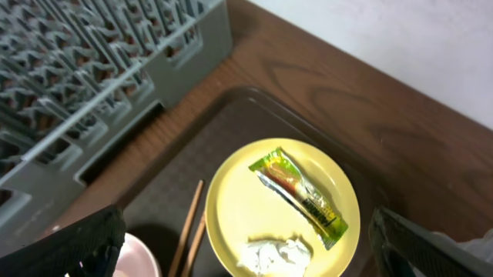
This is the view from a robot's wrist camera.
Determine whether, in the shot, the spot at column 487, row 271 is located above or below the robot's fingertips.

Below.

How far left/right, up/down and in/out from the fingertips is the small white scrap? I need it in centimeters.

2.8 centimeters to the right, 16.9 centimeters down and 12.8 centimeters forward.

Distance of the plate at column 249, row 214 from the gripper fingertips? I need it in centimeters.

22.7 centimeters.

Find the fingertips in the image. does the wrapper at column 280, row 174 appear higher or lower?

Higher.

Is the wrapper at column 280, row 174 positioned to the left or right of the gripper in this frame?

Right.

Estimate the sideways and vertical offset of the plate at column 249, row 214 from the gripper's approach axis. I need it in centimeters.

0.5 centimeters to the right and 14.7 centimeters down.

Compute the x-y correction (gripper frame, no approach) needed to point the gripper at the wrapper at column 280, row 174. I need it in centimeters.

4.5 centimeters to the right and 10.6 centimeters down.

